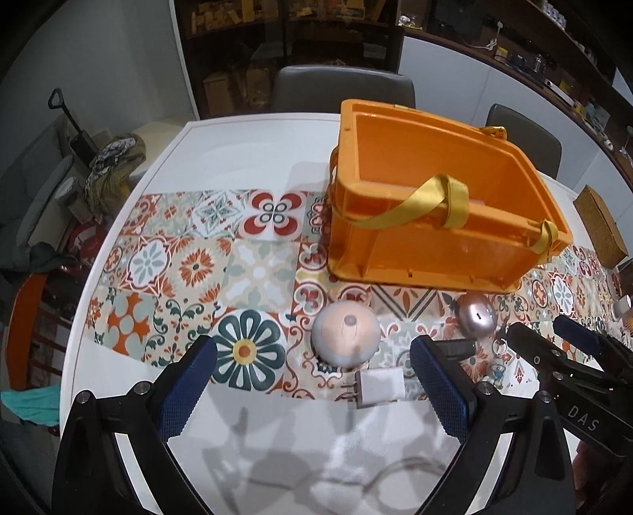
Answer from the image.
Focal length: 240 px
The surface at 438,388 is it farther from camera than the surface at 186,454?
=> no
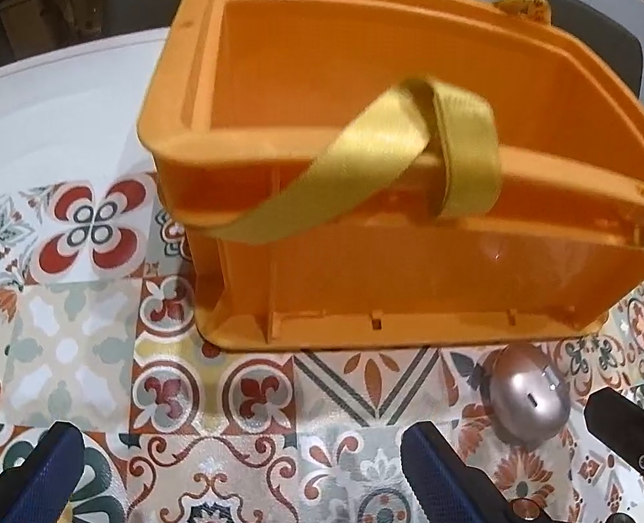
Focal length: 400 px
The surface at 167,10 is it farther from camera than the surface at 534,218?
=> yes
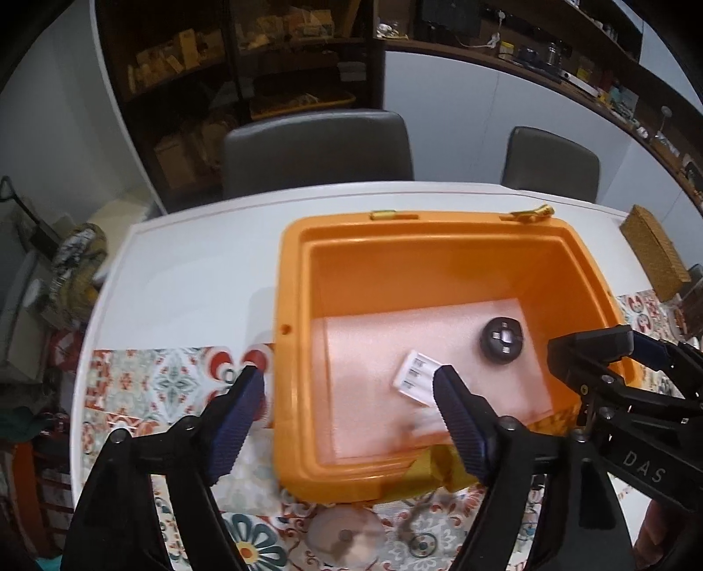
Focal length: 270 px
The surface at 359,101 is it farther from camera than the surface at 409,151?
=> yes
